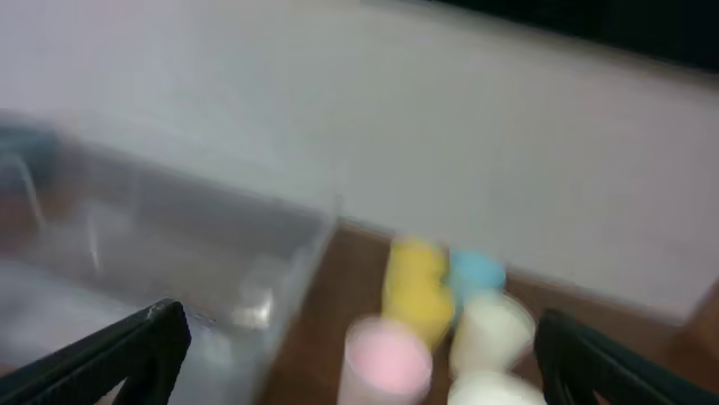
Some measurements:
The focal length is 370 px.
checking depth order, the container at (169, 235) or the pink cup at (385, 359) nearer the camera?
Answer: It's the pink cup.
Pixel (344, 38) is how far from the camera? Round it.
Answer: I'd estimate 54cm.
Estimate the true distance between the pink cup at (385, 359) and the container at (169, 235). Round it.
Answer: Around 35cm.
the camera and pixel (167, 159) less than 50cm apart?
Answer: no
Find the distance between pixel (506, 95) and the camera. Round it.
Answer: Close to 53cm.
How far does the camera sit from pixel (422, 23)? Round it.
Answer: Roughly 51cm from the viewpoint.
